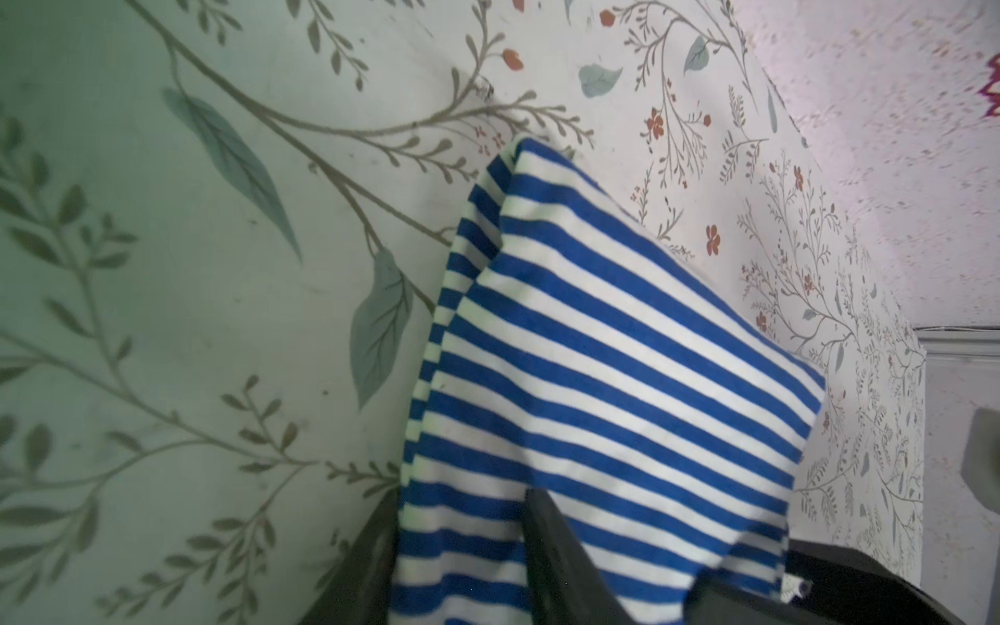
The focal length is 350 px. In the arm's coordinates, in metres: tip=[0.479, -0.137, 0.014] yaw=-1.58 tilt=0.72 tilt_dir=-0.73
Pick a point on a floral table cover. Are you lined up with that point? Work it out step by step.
Floral table cover: at (245, 152)
Spot straight below the gripper: (470, 511)
Error right in the picture ≈ -0.054 m
Error up in the picture ≈ 0.085 m
Picture right, in the arm's axes = (cos(yaw), sin(yaw)) = (cos(-1.58), sin(-1.58)) = (-0.009, -1.000)
Picture up, in the arm's axes = (-sin(yaw), cos(yaw)) = (1.000, -0.009)
Move = error right * picture right + error up * picture up = -0.054 * (-0.009, -1.000) + 0.085 * (1.000, -0.009) = (0.085, 0.053) m
New position = tip + move = (0.479, -0.137) + (0.085, 0.053) = (0.564, -0.084) m
Distance to move = sqrt(0.085^2 + 0.053^2) = 0.100 m
Lined up (within 0.02 m)? 0.100 >= 0.02, so no
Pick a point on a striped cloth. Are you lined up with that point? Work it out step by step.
Striped cloth: at (602, 387)
Spot straight below the gripper: (470, 511)
Error right in the picture ≈ 0.041 m
Error up in the picture ≈ 0.028 m
Picture right, in the arm's axes = (cos(yaw), sin(yaw)) = (cos(-1.58), sin(-1.58)) = (-0.009, -1.000)
Picture up, in the arm's axes = (-sin(yaw), cos(yaw)) = (1.000, -0.009)
Move = error right * picture right + error up * picture up = 0.041 * (-0.009, -1.000) + 0.028 * (1.000, -0.009) = (0.028, -0.041) m
New position = tip + move = (0.479, -0.137) + (0.028, -0.041) = (0.507, -0.178) m
Distance to move = sqrt(0.028^2 + (-0.041)^2) = 0.050 m
Lined up (within 0.02 m)? 0.050 >= 0.02, so no
